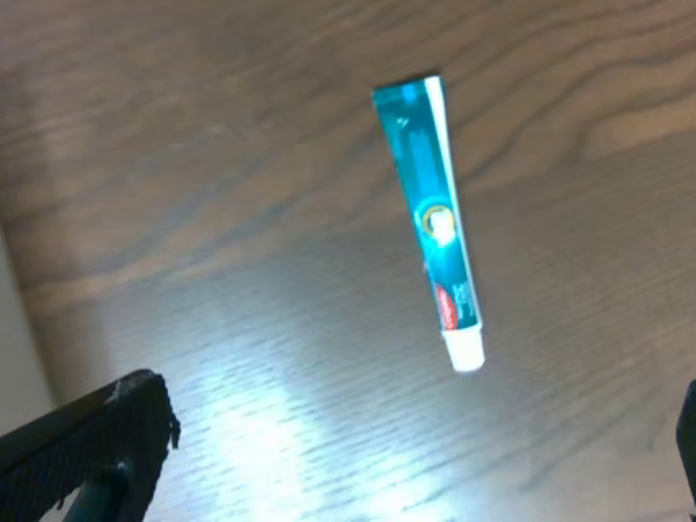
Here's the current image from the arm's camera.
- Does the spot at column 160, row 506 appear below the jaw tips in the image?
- yes
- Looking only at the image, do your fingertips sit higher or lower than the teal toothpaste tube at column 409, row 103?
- lower
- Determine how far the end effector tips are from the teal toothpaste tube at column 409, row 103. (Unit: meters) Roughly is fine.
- 0.18 m
